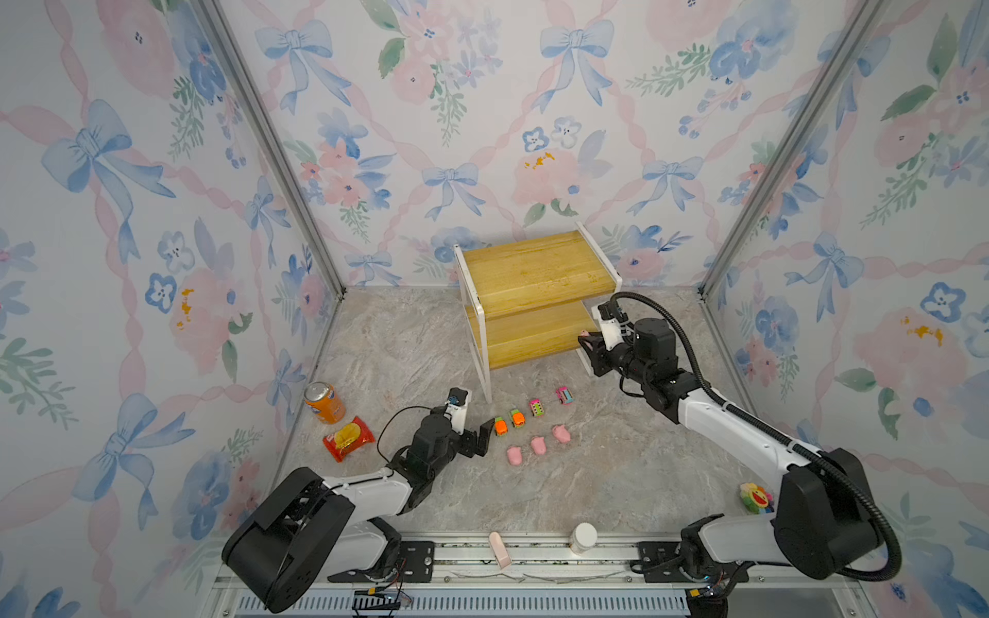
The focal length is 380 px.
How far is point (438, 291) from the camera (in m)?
1.220
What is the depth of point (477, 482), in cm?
85.7
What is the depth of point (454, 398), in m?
0.761
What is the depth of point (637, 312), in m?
1.170
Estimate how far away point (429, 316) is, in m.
1.158
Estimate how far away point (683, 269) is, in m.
1.201
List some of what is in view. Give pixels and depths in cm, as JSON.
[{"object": "white bottle cap", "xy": [584, 537], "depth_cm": 71.6}]
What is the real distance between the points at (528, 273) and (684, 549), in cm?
58.3
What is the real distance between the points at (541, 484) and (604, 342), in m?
0.354
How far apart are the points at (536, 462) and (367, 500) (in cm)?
45.0
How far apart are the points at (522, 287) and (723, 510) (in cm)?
64.1
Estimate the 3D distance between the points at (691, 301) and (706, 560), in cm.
76.9
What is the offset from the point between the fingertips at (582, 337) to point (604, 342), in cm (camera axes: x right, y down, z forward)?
2.1, 0.9, -10.3
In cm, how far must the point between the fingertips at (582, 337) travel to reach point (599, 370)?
11.0
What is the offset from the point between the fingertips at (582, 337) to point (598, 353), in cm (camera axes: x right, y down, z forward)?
0.8, 2.9, -10.9
